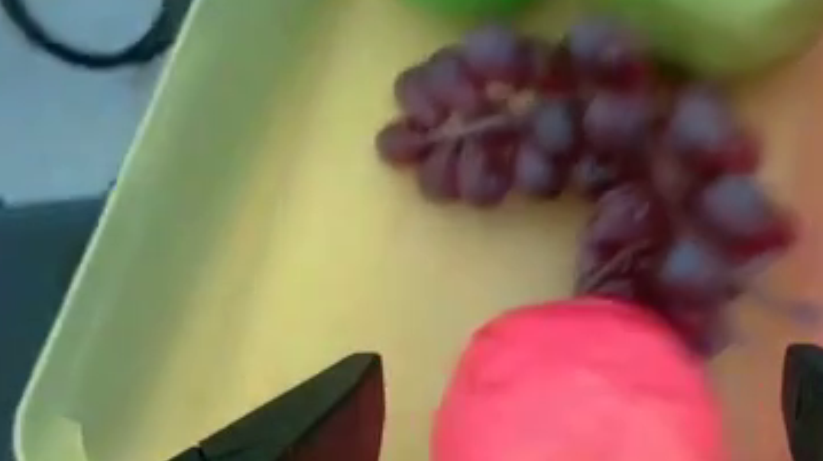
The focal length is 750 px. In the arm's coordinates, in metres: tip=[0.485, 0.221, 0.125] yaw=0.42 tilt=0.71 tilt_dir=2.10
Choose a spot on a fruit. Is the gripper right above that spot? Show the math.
Fruit: pixel (576, 430)
Spot straight below the gripper: (580, 415)
Error right in the picture ≈ -0.001 m
Error up in the picture ≈ -0.003 m
Picture right, in the arm's axes = (cos(yaw), sin(yaw)) = (cos(0.42), sin(0.42)) = (0.913, 0.408)
Picture up, in the arm's axes = (-sin(yaw), cos(yaw)) = (-0.408, 0.913)
Move = error right × picture right + error up × picture up = -0.001 × (0.913, 0.408) + (-0.003) × (-0.408, 0.913) = (0.000, -0.003) m
New position = tip + move = (0.485, 0.221) + (0.000, -0.003) = (0.485, 0.218) m
Distance to move = √(0.000² + (-0.003)²) = 0.003 m
Lined up (within 0.02 m)? 0.003 < 0.02, so yes
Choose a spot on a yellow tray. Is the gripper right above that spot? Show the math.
Yellow tray: pixel (276, 260)
Spot straight below the gripper: (580, 415)
Error right in the picture ≈ -0.098 m
Error up in the picture ≈ 0.060 m
Picture right, in the arm's axes = (cos(yaw), sin(yaw)) = (cos(0.42), sin(0.42)) = (0.913, 0.408)
Picture up, in the arm's axes = (-sin(yaw), cos(yaw)) = (-0.408, 0.913)
Move = error right × picture right + error up × picture up = -0.098 × (0.913, 0.408) + 0.060 × (-0.408, 0.913) = (-0.114, 0.015) m
New position = tip + move = (0.485, 0.221) + (-0.114, 0.015) = (0.371, 0.236) m
Distance to move = √((-0.114)² + 0.015²) = 0.115 m
Lined up (within 0.02 m)? 0.115 ≥ 0.02, so no
